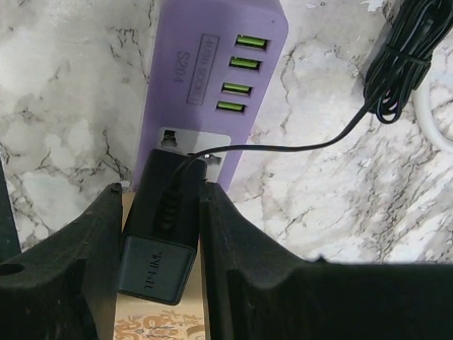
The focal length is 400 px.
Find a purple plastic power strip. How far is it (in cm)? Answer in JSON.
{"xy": [211, 6], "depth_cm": 14.1}
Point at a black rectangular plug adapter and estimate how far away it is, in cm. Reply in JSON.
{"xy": [156, 263], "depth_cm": 13.8}
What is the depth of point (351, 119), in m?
0.206
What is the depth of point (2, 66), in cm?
19.1
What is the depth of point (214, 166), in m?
0.194
